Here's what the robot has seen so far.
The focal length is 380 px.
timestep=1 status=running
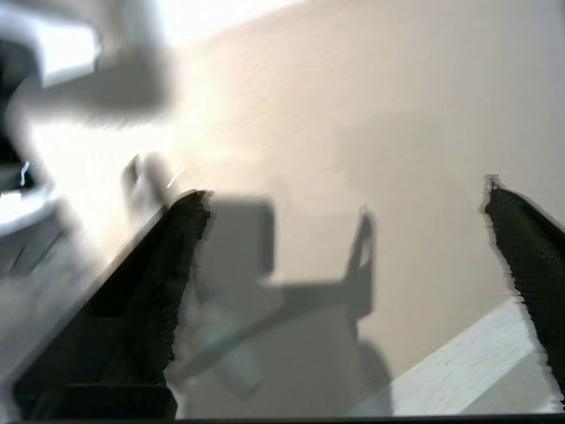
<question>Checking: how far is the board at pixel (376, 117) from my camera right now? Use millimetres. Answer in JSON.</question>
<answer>{"result_mm": 232}</answer>
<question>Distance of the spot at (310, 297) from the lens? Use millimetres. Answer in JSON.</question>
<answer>{"result_mm": 237}</answer>
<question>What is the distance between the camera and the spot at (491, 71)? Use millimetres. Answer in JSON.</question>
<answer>{"result_mm": 248}</answer>
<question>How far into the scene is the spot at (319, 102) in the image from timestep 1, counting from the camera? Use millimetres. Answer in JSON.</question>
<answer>{"result_mm": 222}</answer>
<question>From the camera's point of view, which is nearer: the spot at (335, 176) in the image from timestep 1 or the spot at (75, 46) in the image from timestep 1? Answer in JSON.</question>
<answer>{"result": "spot at (75, 46) in the image from timestep 1"}</answer>
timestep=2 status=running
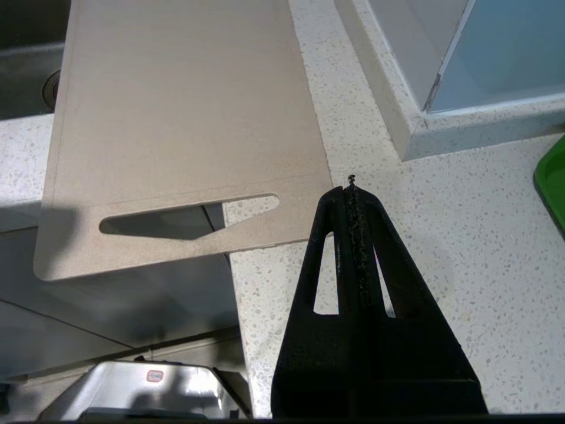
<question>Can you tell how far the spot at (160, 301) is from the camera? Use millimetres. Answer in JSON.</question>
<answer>{"result_mm": 727}</answer>
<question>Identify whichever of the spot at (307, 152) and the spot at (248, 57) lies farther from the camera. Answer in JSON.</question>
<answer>{"result": "spot at (248, 57)"}</answer>
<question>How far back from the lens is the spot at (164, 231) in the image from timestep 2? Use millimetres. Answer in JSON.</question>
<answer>{"result_mm": 349}</answer>
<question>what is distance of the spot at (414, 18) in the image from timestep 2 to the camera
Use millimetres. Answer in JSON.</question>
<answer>{"result_mm": 299}</answer>
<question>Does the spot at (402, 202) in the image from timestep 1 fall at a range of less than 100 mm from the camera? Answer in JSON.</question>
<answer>{"result": false}</answer>
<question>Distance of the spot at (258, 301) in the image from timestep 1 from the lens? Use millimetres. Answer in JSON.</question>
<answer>{"result_mm": 229}</answer>
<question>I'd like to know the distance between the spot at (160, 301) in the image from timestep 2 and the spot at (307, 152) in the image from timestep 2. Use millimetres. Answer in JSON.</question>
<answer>{"result_mm": 500}</answer>
